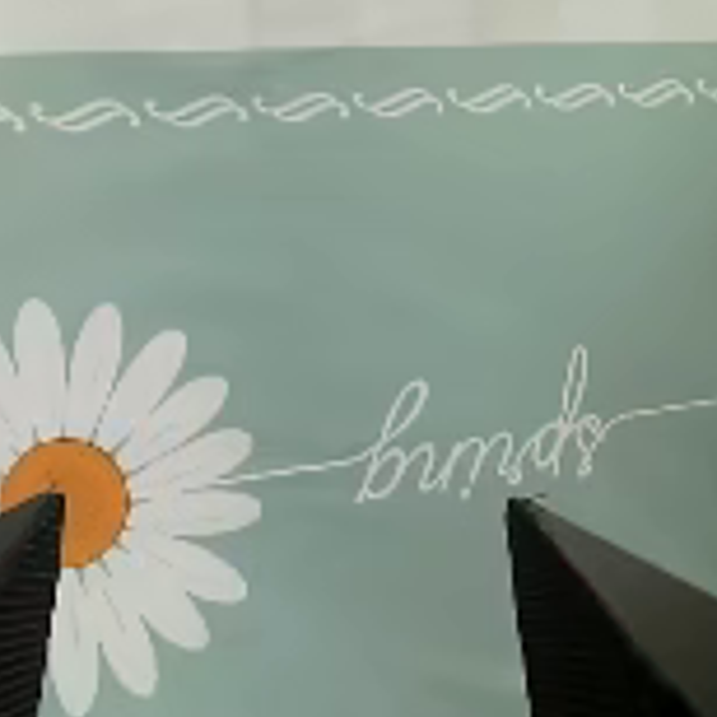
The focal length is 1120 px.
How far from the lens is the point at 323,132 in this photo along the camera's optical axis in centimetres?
36.0

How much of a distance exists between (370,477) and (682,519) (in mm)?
125

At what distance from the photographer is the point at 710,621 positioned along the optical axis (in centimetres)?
9.1

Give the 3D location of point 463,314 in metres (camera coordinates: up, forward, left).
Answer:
(0.015, 0.378, -0.035)

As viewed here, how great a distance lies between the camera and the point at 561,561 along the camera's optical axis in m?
0.105

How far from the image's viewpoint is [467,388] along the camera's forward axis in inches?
14.87

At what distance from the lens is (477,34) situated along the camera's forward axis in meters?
0.384

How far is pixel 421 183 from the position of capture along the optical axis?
0.374 meters

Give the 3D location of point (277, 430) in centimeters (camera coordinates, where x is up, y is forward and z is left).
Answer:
(-2.3, 35.0, 2.6)

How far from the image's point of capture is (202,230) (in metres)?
0.343

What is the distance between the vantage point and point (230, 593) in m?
0.341

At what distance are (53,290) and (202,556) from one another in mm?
91

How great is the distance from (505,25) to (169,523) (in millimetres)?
204

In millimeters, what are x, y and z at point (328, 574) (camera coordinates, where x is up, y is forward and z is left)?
(-69, 355, 10)

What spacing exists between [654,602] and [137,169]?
269 millimetres

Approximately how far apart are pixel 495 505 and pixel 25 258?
0.569 feet

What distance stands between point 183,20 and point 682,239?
0.644ft

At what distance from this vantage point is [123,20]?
0.335 m
